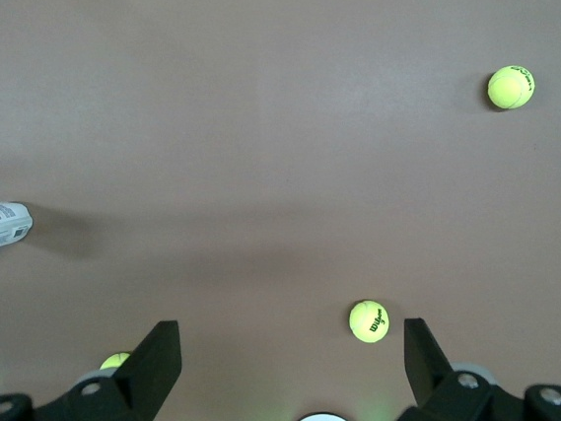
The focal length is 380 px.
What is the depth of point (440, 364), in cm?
11.3
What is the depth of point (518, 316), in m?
0.688
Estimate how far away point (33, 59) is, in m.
0.655
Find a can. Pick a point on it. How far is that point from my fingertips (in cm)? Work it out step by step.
Where the fingertips would meet: at (292, 324), depth: about 16.4 cm
Can: at (13, 223), depth: about 63.5 cm
Forward = object depth - fingertip depth = 63.5 - 16.4 = 47.1 cm
Right of the fingertips: about -50.1 cm
Down from the fingertips: about 0.3 cm
Straight-line distance = sqrt(forward^2 + right^2 + down^2) = sqrt(47.1^2 + (-50.1)^2 + 0.3^2) = 68.8 cm
